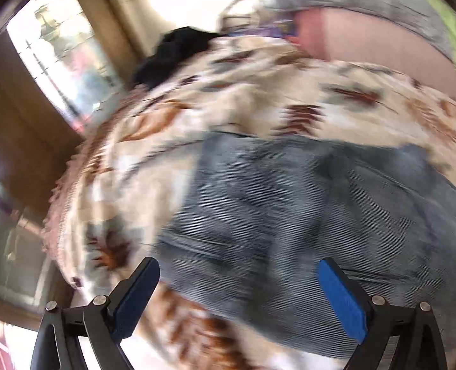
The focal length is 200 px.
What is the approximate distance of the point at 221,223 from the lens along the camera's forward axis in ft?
0.535

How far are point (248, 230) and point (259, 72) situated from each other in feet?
1.176

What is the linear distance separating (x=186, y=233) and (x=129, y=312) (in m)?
0.107

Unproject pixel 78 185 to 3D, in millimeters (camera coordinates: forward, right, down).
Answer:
(308, -300, -8)

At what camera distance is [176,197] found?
0.233 meters

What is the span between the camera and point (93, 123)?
2.538 ft

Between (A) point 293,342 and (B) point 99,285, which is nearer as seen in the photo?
(A) point 293,342

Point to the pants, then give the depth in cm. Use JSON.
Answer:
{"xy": [285, 221], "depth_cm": 13.8}

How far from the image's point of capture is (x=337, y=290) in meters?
0.073

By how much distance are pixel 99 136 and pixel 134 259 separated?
37.7 cm

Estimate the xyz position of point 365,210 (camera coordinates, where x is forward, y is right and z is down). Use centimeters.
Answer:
(12.9, 11.1, 1.8)

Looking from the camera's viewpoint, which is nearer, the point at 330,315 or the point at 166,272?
the point at 330,315

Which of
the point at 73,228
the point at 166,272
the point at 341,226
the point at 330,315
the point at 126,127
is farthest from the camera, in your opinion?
the point at 126,127

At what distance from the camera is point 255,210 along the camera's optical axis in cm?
15.7

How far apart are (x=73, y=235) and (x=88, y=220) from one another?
0.046m

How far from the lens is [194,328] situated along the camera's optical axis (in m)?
0.142

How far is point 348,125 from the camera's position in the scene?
24.3 cm

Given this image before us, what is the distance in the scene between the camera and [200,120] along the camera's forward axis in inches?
12.09
